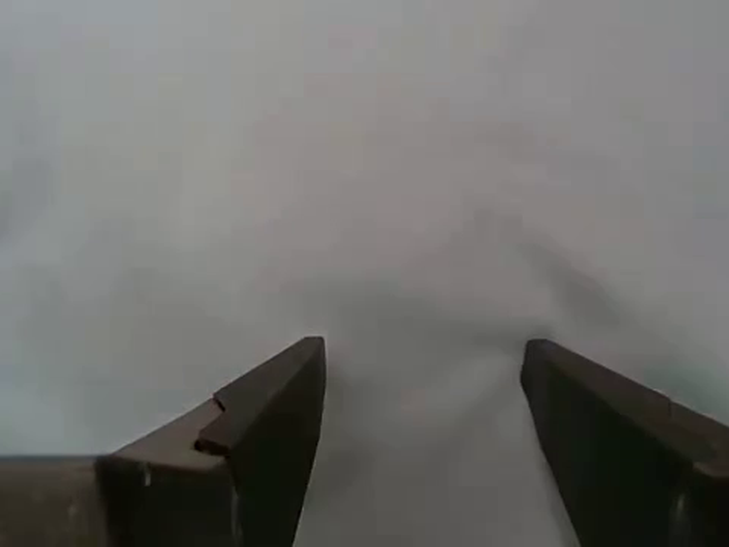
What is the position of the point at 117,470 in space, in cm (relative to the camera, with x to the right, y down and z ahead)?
(-1.8, 1.5, 3.7)

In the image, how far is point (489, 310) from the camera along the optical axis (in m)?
0.118

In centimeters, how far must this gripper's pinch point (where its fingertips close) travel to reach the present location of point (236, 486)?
5.8

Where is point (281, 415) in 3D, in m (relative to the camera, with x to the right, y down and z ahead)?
(-0.012, 0.021, 0.074)

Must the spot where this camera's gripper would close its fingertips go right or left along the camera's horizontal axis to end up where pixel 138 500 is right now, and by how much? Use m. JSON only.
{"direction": "left", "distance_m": 0.031}

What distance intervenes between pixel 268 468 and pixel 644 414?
5.4 cm

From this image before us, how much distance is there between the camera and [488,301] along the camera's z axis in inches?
4.66

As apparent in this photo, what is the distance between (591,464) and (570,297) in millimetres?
48

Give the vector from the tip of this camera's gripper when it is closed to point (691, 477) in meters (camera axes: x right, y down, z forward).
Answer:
(0.025, 0.005, -0.052)

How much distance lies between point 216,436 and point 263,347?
0.060 metres

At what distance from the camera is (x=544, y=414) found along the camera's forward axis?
96 millimetres

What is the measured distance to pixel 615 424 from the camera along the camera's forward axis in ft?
0.233

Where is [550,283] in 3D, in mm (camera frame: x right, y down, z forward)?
(45, 2, 118)

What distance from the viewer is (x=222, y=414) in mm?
69

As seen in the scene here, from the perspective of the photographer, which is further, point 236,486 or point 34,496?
point 236,486

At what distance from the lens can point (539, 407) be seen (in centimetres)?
9.8

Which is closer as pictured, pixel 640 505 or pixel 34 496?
pixel 34 496

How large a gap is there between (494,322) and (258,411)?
0.067 meters

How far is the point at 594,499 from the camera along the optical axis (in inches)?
3.05

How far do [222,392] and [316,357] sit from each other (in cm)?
2.3

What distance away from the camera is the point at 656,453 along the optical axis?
6.2 cm

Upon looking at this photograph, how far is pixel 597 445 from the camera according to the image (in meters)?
0.077
